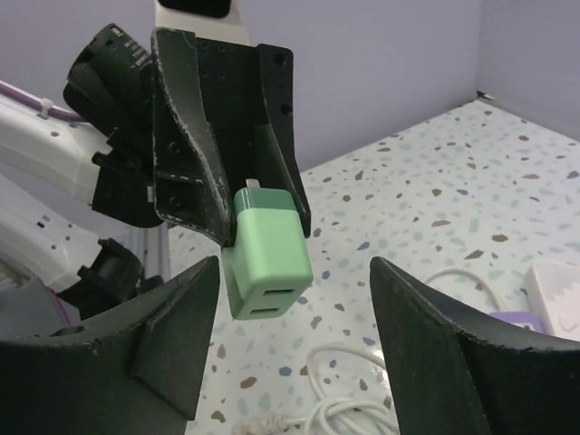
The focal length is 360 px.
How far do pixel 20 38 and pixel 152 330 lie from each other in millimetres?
625

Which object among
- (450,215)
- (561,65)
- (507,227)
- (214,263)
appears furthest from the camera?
(561,65)

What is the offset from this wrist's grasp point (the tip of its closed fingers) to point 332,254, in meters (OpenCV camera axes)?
(0.053, 0.029, 0.384)

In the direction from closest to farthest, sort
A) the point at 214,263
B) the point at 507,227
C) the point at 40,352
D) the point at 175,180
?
1. the point at 40,352
2. the point at 214,263
3. the point at 175,180
4. the point at 507,227

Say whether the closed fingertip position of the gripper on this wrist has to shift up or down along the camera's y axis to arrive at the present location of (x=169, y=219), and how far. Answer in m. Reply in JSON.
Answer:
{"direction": "up", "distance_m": 0.020}

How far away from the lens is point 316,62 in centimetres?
66.2

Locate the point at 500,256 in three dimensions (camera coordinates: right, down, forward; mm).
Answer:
(260, 42, 452)

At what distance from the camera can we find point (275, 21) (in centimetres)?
60.2

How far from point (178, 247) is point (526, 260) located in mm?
545

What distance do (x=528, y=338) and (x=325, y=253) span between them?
47.4 centimetres

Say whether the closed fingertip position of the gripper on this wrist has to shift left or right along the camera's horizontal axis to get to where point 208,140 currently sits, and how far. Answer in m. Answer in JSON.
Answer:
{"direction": "left", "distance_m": 0.039}

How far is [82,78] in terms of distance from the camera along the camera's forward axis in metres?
0.244

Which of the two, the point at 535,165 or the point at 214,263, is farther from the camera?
the point at 535,165

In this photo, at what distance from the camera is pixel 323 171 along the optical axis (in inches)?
27.86

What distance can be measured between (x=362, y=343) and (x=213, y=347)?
19.3cm

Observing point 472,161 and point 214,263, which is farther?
point 472,161

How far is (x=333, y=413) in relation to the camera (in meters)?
0.352

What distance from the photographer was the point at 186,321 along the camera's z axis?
0.105 meters

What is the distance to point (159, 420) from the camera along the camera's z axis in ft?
0.281

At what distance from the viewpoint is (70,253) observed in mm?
389

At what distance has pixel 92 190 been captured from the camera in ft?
1.007

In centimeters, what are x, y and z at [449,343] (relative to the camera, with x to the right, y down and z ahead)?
(3.1, 2.5, 7.2)

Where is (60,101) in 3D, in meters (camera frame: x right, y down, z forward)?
(-0.375, -0.191, 0.558)

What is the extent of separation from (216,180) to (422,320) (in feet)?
0.334

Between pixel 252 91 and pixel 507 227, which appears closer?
pixel 252 91

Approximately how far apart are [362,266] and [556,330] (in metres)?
0.231

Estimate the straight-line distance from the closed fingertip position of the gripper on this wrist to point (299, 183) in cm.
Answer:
4.0
